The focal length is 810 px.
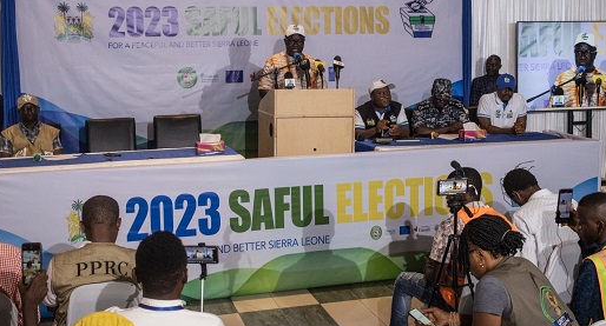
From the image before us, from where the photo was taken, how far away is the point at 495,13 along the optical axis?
31.9ft

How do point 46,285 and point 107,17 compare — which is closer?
point 46,285

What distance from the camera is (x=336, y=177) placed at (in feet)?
20.0

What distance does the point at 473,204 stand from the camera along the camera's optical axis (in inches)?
176

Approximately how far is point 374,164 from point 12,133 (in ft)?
10.6

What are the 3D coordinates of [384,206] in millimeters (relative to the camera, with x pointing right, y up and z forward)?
(631, -336, 6230)

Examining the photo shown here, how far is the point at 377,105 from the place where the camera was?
765cm

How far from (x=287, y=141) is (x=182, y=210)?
1059 millimetres

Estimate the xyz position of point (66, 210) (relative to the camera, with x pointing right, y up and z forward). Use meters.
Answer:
(-1.64, -0.33, 5.60)

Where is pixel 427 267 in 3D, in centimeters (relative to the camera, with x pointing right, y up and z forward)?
(69, -58, 448)

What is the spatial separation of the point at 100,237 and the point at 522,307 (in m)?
2.03

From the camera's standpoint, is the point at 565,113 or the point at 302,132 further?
the point at 565,113

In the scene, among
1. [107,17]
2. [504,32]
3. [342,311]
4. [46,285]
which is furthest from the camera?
[504,32]

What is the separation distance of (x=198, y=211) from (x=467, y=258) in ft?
9.42

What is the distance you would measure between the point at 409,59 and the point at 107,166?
4596mm

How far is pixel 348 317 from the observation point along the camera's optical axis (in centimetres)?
556

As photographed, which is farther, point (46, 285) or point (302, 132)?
point (302, 132)

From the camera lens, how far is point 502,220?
3.40 m

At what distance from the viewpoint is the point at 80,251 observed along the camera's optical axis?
3727 millimetres

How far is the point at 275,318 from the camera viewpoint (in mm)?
5561

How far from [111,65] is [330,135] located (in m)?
2.99

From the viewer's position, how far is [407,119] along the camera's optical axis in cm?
802

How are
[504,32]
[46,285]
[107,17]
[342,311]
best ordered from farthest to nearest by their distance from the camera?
[504,32]
[107,17]
[342,311]
[46,285]
